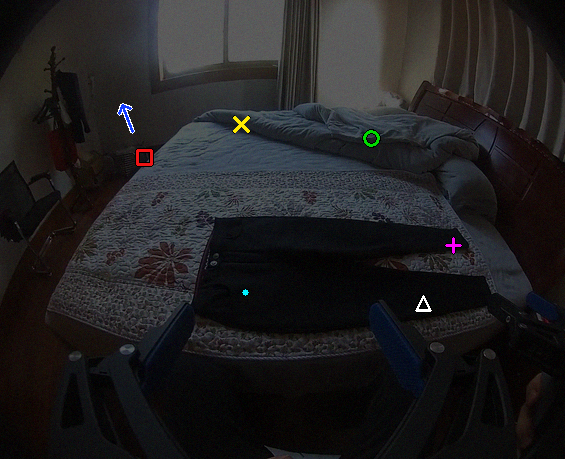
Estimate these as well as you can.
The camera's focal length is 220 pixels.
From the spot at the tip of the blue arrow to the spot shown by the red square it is 77.6 cm.
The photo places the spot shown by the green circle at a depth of 94.9 cm.
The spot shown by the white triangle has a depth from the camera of 46.3 cm.
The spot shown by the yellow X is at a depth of 135.3 cm.
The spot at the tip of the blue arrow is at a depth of 160.7 cm.
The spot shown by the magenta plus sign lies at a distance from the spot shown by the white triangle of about 32.1 cm.
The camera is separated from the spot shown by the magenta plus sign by 60.3 cm.
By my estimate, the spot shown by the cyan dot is 48.5 cm from the camera.
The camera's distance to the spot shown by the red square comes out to 194.6 cm.
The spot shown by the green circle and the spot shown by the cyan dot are 95.5 cm apart.
